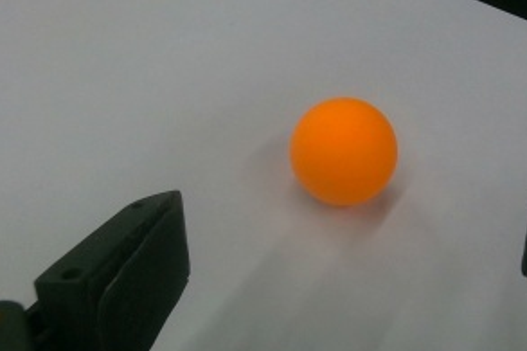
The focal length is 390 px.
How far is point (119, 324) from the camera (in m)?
0.06
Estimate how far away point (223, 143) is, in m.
0.17
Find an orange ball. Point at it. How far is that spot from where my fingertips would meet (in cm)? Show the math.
Where the fingertips would meet: at (350, 209), depth ≈ 11.4 cm
Orange ball: at (344, 152), depth ≈ 12.9 cm
Forward = object depth - fingertip depth = 12.9 - 11.4 = 1.5 cm
Right of the fingertips ≈ 0.0 cm
Down from the fingertips ≈ -1.8 cm
Total distance = √(forward² + right² + down²) = √(1.5² + 0.0² + (-1.8)²) = 2.3 cm
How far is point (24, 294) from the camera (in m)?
0.12
